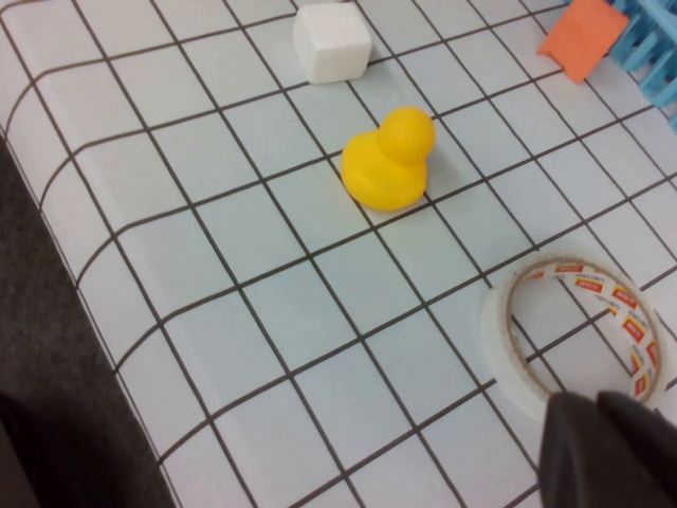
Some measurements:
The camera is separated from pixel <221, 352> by 28.7cm.
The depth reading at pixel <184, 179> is 32.3cm.
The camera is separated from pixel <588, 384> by 32.2cm.
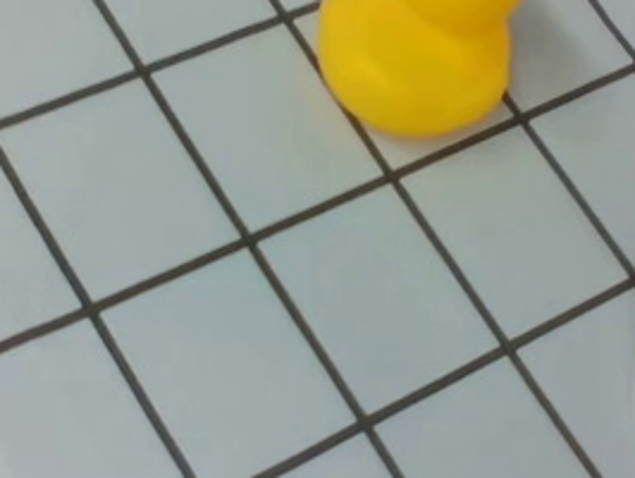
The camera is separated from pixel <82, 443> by 29.0cm.
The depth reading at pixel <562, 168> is 35.2cm.
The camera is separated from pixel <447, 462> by 30.7cm.
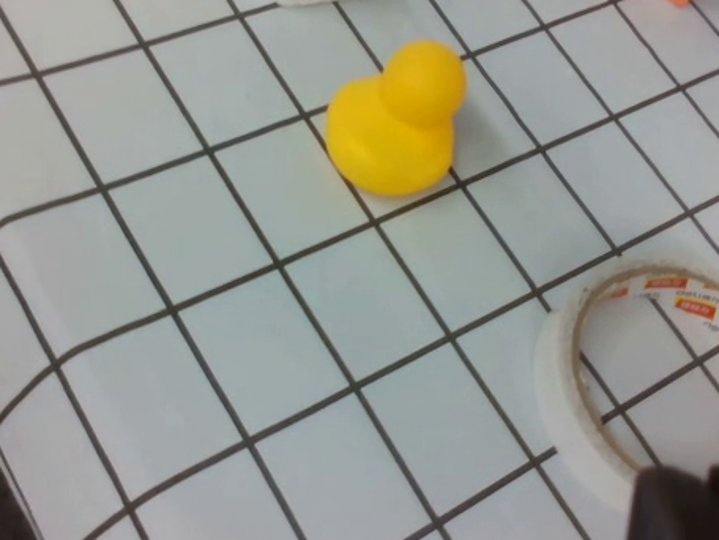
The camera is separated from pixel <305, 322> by 31.0cm.
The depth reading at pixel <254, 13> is 36.6cm.
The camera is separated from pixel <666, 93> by 40.3cm.
